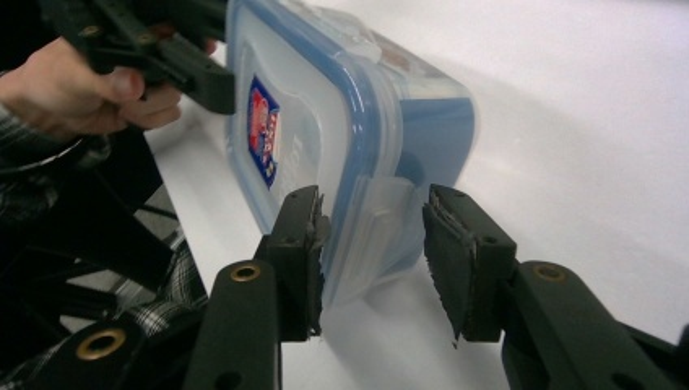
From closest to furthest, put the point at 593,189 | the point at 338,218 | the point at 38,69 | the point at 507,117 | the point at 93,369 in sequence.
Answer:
the point at 93,369, the point at 338,218, the point at 593,189, the point at 507,117, the point at 38,69

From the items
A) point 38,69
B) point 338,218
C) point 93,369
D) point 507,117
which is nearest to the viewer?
point 93,369

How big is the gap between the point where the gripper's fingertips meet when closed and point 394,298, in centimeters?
5.4

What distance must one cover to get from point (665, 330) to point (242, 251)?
0.185 meters

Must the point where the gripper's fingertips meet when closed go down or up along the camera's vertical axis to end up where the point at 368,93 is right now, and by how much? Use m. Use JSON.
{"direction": "up", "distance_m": 0.033}

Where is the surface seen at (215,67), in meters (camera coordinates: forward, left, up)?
(0.157, 0.057, 0.057)

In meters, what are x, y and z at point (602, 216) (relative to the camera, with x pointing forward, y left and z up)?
(0.127, -0.094, -0.008)

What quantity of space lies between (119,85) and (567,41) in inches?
8.96

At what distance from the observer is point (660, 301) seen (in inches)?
4.31

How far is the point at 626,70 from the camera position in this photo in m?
0.146

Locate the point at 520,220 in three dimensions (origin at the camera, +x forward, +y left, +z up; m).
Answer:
(0.140, -0.071, -0.010)

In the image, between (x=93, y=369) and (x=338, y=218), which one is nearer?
(x=93, y=369)

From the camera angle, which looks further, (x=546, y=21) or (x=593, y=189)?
(x=546, y=21)

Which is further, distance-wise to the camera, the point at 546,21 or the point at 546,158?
the point at 546,21

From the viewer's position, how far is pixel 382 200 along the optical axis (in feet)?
0.308

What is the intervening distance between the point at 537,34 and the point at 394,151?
140 millimetres

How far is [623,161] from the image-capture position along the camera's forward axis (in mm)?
131

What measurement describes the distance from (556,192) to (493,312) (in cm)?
8.8

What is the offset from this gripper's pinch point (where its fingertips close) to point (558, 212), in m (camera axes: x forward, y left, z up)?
(0.022, -0.074, 0.002)

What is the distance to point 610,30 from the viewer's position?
157mm

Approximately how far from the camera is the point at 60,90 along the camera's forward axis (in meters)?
0.208

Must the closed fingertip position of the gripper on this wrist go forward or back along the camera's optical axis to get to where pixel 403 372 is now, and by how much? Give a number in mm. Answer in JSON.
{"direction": "forward", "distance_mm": 24}

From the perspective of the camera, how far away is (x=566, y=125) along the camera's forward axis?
0.485 ft

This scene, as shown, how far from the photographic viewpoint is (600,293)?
4.62 inches

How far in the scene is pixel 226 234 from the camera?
0.718ft

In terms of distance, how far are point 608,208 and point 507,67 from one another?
8.5 centimetres

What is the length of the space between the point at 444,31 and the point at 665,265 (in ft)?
0.522
